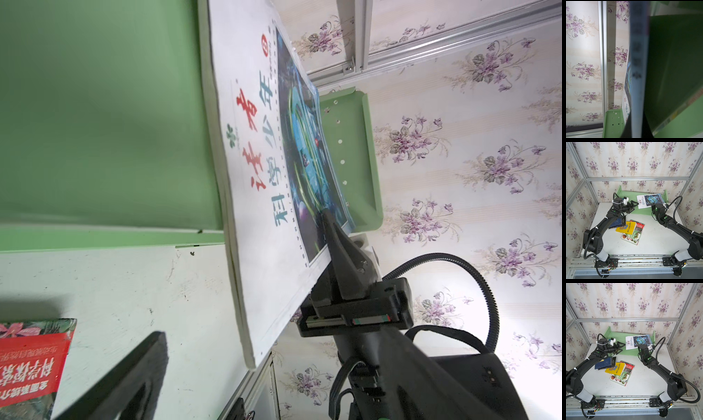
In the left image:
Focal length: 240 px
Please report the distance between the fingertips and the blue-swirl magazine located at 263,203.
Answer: Close to 6.1 cm.
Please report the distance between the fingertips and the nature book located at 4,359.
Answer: Close to 27.0 cm.
